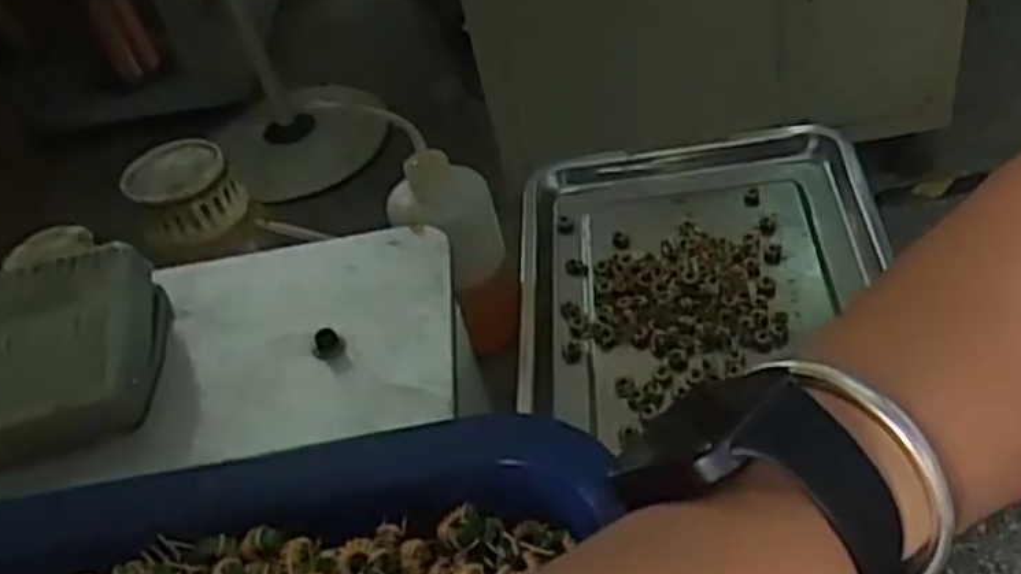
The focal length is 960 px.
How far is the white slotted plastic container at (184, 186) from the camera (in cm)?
59.8
